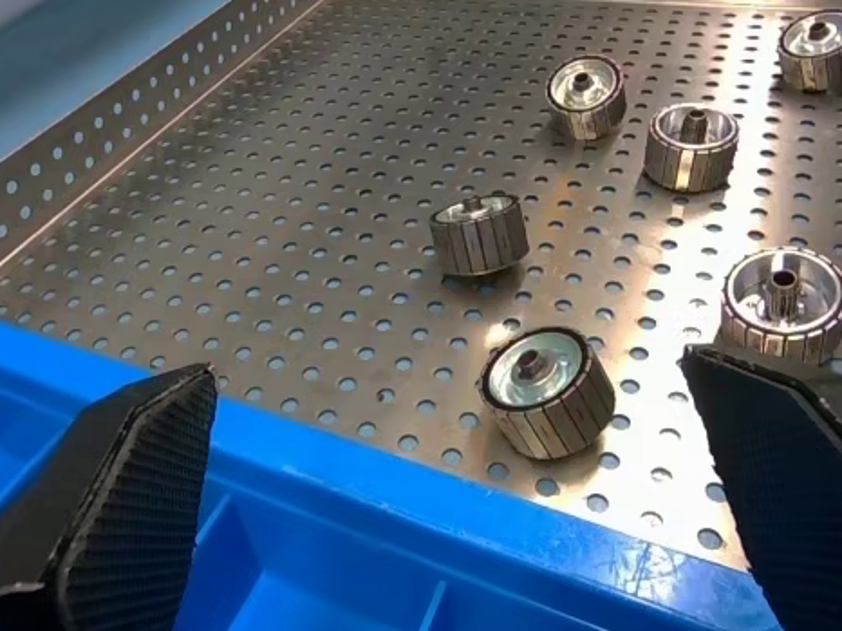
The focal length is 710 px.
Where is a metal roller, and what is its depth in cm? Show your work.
Pixel: (548, 393)
Opposite edges: (515, 338), (582, 448)
Apparent size = sqrt((582 - 515)^2 + (448 - 338)^2) = 129 px
True size ≈ 3.9 cm
Depth = focal length * true size / apparent size = 710 * 3.9 / 129 = 21.5 cm
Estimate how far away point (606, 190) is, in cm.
31.9
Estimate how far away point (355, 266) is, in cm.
29.7
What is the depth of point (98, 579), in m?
0.067
